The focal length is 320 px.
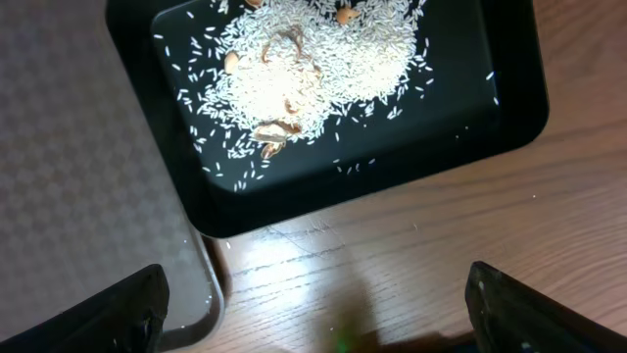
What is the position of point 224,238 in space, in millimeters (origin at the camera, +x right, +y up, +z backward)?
(-64, -47, -236)

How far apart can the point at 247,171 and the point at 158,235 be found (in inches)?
3.93

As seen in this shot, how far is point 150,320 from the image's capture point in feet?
0.288

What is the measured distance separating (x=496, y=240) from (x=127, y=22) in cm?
34.7

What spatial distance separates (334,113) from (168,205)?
0.528 ft

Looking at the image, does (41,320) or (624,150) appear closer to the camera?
(624,150)

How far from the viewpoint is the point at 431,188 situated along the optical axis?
0.275 m

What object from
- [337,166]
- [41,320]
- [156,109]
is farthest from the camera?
[41,320]

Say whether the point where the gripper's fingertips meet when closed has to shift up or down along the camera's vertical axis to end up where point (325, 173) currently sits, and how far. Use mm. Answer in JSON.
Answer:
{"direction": "up", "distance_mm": 37}

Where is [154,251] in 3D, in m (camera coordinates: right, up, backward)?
(-0.139, -0.068, -0.282)

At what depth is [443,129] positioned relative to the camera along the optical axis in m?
0.261

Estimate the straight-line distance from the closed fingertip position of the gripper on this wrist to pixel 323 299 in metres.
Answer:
0.219

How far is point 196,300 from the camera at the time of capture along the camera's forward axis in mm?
293

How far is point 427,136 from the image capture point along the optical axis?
26.2 cm

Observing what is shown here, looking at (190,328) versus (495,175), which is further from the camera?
(190,328)

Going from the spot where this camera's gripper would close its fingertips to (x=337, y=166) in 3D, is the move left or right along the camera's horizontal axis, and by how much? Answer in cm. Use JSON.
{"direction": "right", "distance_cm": 2.3}

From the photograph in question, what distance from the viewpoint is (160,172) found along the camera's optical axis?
0.266 m

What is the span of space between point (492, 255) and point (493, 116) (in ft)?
0.417

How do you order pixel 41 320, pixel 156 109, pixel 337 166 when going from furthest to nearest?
1. pixel 41 320
2. pixel 337 166
3. pixel 156 109

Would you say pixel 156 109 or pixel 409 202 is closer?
pixel 156 109

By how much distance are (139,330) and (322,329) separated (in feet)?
0.826

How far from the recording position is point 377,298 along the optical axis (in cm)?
29.8

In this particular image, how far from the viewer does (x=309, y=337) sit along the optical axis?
1.005 feet

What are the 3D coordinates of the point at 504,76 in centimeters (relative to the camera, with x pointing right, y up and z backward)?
(15.1, 7.7, -24.6)

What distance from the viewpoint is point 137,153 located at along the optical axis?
0.263 meters

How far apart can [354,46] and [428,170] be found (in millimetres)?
111

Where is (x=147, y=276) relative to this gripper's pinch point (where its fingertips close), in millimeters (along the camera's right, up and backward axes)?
(-45, 7, 8)
